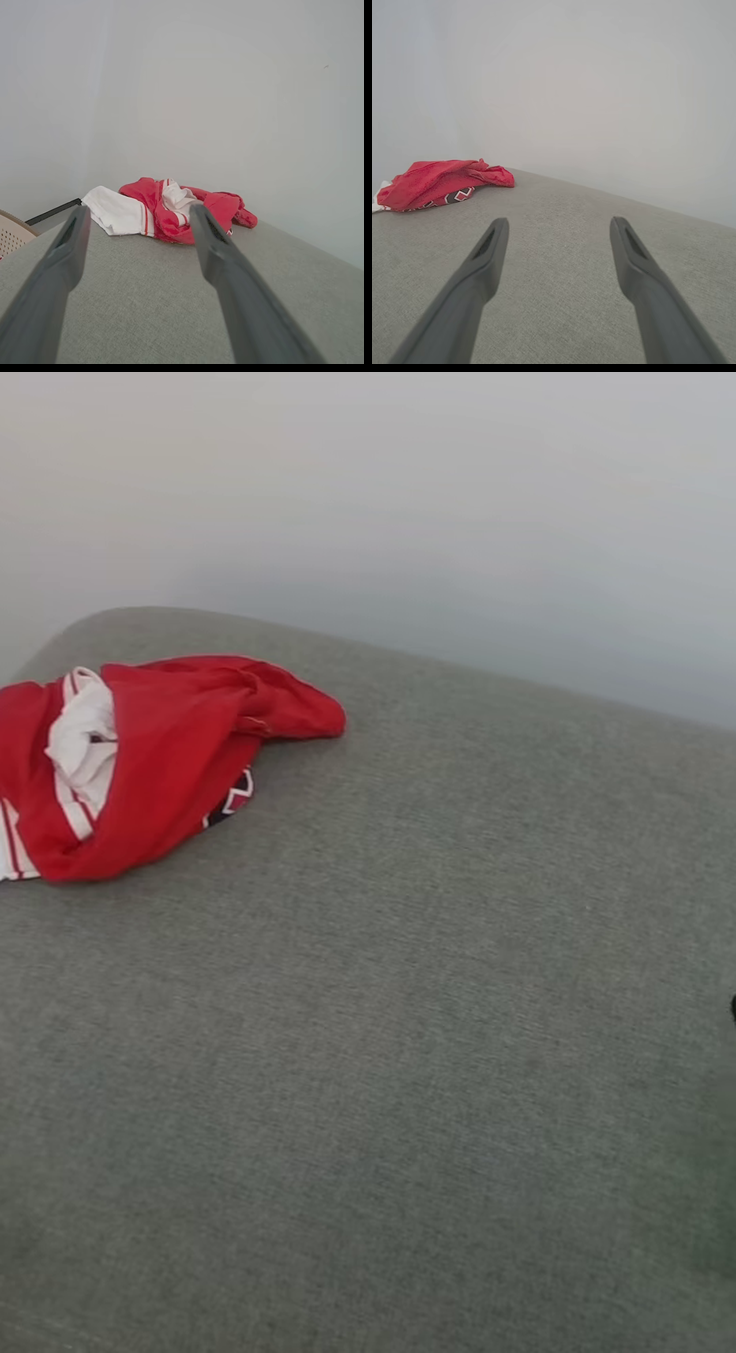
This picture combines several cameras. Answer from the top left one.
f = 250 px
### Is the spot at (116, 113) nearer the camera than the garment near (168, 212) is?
No

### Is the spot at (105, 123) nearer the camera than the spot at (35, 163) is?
No

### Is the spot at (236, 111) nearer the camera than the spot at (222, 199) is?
No

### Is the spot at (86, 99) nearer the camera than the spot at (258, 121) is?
No

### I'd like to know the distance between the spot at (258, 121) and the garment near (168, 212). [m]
0.428 meters

